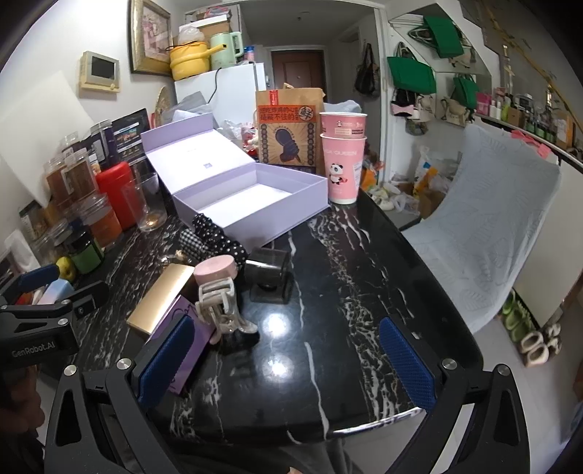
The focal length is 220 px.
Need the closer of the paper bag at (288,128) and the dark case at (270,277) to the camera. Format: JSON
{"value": "dark case"}
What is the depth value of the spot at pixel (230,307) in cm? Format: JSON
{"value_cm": 18.0}
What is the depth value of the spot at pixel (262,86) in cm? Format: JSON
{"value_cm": 97.9}
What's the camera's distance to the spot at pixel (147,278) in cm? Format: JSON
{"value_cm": 29.9}
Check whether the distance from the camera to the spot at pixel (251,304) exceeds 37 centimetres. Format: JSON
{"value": false}
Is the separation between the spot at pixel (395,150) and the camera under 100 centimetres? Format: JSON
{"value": false}
